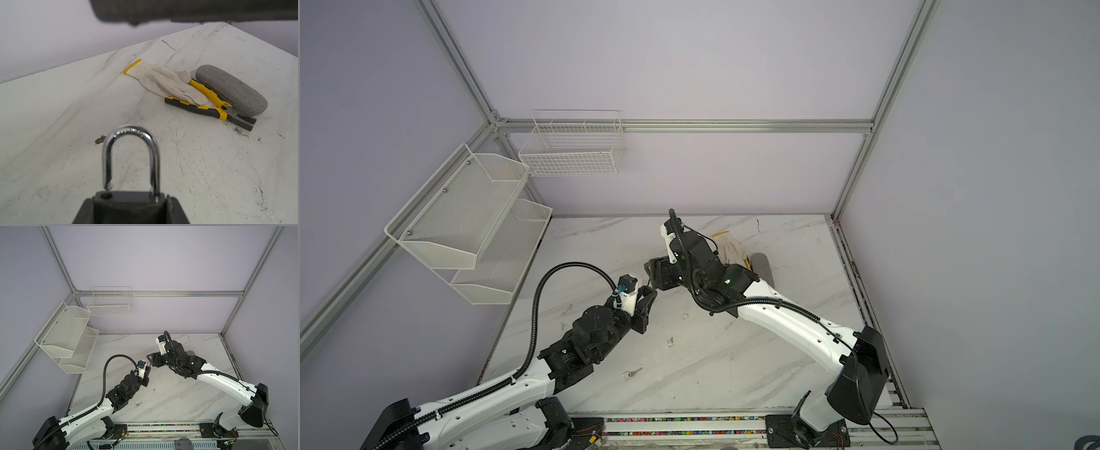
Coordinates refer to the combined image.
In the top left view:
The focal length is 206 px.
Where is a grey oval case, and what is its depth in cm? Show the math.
Position in the image: (232, 89)
Endpoints: (200, 65), (262, 113)
Size in pixels = √((262 - 200)² + (113 - 65)²) = 78 px
Actual size ≈ 15.7 cm
Depth = focal length · actual size / size in pixels = 206 · 15.7 / 78 = 41.5 cm
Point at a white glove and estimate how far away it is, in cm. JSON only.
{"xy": [163, 80], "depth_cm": 47.7}
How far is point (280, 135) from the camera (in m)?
0.381
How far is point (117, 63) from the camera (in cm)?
56.0
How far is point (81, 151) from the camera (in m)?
0.362
